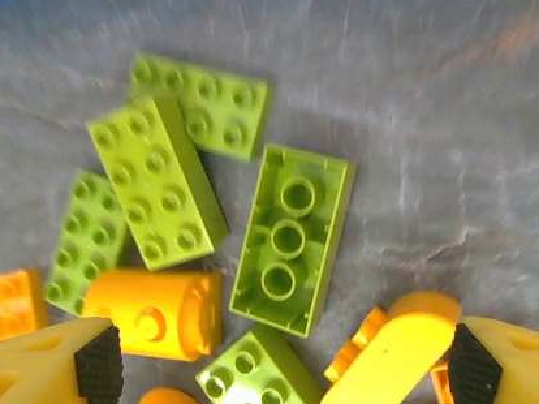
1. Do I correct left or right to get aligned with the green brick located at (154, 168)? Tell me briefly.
From what I can see, left.
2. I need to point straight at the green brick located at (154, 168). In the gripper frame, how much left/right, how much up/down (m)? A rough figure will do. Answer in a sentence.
It's 0.05 meters left and 0.02 meters down.
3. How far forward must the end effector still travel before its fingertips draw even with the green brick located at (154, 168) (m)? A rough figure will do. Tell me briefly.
0.11 meters from the fingertips.
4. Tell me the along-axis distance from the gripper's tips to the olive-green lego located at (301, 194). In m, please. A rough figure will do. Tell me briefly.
About 0.09 meters, forward only.
